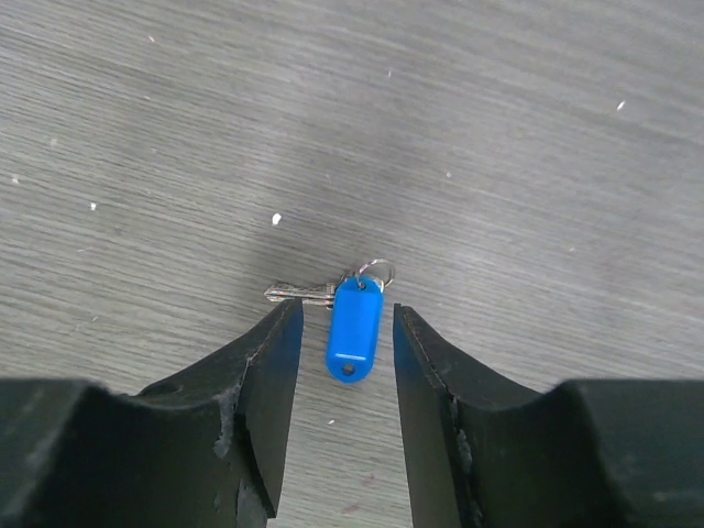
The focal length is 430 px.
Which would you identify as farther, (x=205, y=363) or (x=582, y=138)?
(x=582, y=138)

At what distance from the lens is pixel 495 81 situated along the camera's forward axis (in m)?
0.199

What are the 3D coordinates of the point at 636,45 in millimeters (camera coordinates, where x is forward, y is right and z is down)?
(204, 135, -104)

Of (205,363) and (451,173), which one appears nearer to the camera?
(205,363)

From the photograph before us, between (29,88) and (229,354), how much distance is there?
17.2cm

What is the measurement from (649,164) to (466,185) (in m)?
0.091

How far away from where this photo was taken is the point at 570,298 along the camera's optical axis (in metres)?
0.204

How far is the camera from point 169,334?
0.191m

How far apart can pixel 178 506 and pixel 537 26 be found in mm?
230

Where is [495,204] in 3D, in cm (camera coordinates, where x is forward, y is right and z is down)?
(20.0, 6.6, -2.8)

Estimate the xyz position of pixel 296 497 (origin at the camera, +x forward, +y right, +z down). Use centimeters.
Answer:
(19.7, -2.6, 10.8)

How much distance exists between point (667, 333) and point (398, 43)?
19.0 cm

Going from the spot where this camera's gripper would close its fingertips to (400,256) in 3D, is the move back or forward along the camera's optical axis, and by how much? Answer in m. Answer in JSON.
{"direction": "forward", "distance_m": 0.048}

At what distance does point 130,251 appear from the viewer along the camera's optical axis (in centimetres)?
18.9

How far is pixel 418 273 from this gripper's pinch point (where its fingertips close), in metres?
0.061

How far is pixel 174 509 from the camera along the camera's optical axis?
0.054 meters

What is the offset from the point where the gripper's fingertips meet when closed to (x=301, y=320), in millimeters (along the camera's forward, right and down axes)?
(8, -16, 3)

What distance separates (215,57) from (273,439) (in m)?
0.165

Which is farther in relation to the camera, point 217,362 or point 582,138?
point 582,138

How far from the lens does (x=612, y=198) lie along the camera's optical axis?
204mm

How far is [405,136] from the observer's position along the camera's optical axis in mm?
197

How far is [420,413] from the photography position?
0.091 metres

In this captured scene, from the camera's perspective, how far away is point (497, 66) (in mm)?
199

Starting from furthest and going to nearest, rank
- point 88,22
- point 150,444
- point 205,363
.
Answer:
point 88,22
point 205,363
point 150,444

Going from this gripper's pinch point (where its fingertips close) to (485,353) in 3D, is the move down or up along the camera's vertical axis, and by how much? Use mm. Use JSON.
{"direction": "down", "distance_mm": 24}

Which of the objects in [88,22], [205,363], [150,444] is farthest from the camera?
[88,22]
